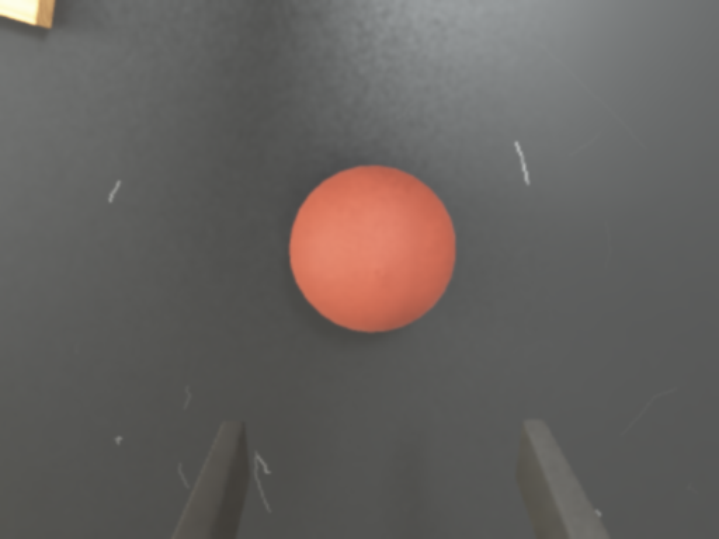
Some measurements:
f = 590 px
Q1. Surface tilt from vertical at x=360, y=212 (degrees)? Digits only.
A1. 52

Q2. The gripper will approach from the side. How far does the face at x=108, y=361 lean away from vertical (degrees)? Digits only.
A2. 90

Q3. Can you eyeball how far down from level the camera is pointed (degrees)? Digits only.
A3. 74

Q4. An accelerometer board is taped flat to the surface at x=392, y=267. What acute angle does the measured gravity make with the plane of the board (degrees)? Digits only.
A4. 81

